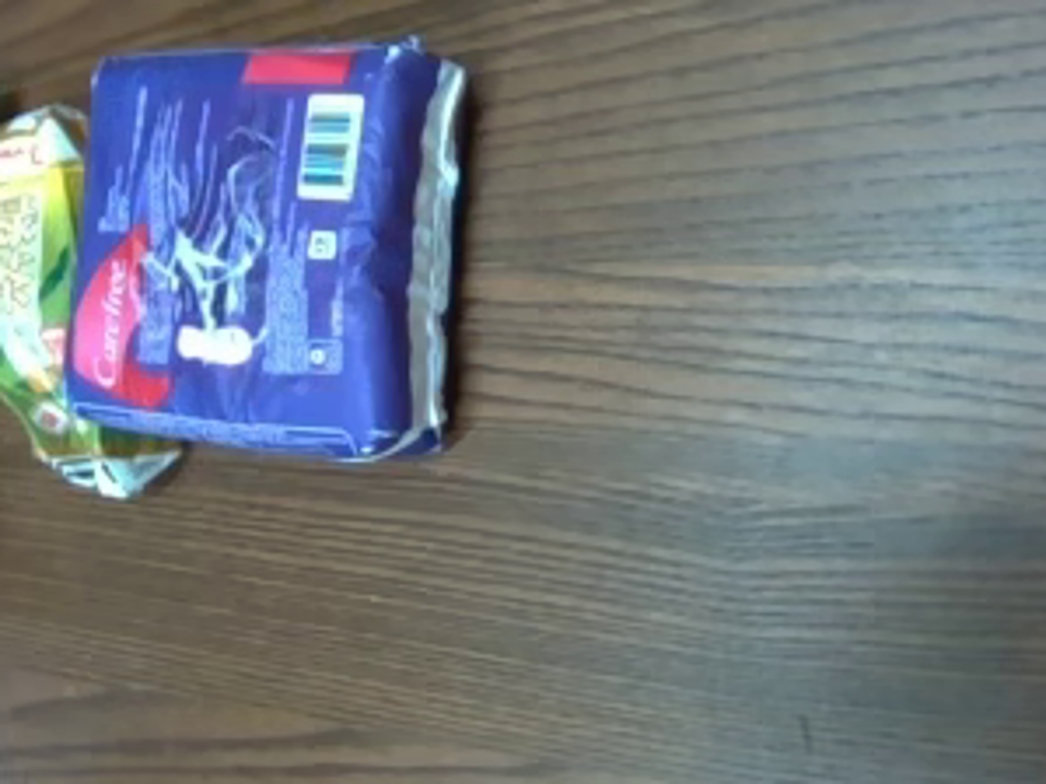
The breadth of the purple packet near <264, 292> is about 125 millimetres.
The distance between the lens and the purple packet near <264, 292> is 355 millimetres.
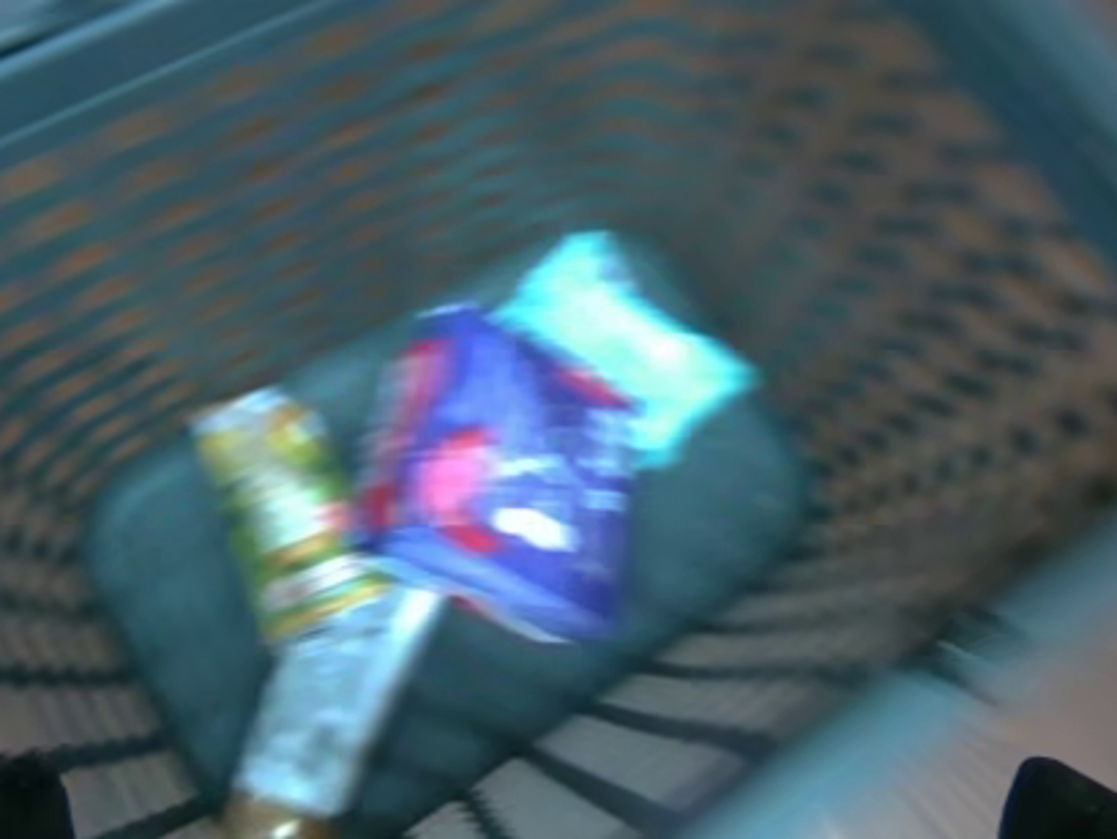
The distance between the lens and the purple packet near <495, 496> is 402 millimetres.
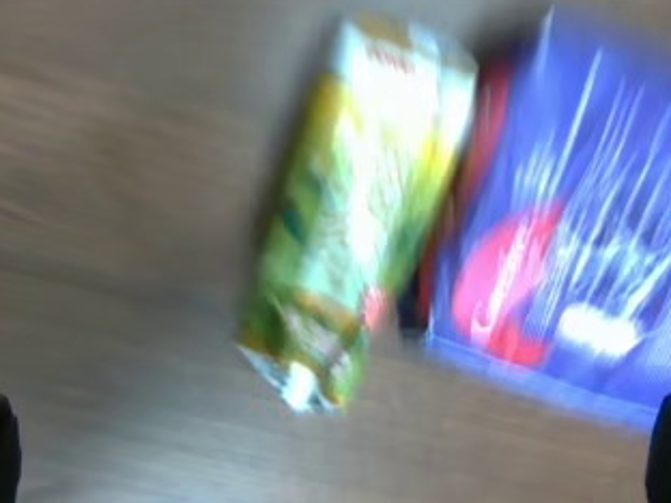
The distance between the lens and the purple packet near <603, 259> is 233 millimetres.
